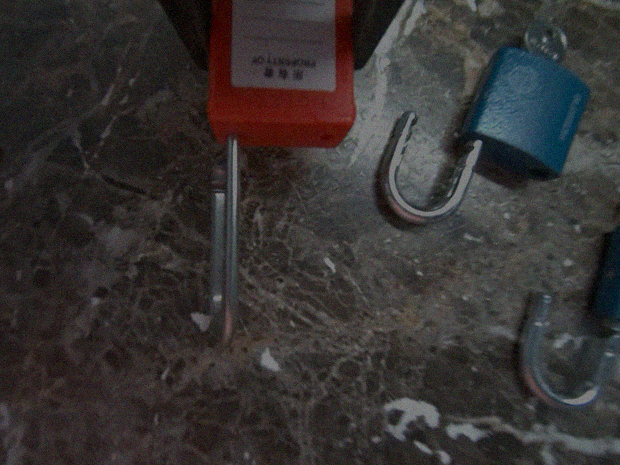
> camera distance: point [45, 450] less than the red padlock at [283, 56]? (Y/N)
N.
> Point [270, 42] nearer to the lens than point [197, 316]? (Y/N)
Y.
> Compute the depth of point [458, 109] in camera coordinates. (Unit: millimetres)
126 mm.
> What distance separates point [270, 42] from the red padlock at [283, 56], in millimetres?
That's roughly 5 mm.
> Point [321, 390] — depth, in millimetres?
Point [321, 390] sits about 114 mm away.
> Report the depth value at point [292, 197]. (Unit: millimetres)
The camera is 114 mm from point [292, 197].
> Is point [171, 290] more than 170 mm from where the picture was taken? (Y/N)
N.
